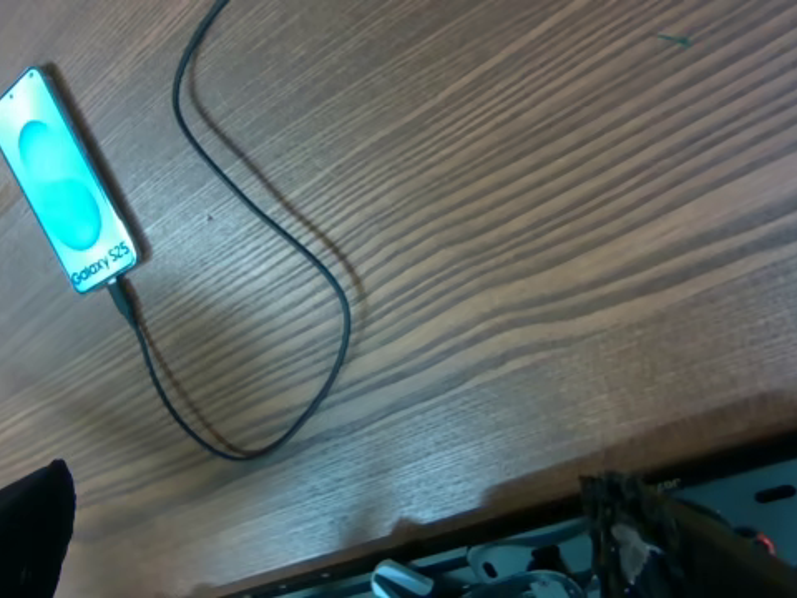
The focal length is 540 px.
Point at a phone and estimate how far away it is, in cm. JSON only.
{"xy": [27, 117], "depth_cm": 36.6}
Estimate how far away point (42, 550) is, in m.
0.085
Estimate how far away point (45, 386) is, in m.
0.445
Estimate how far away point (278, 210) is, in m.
0.324
